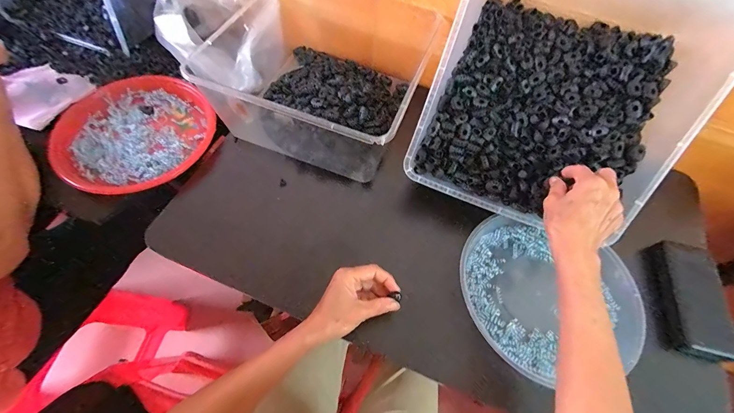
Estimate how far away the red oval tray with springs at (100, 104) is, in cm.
51.8
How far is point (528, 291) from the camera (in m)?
0.419
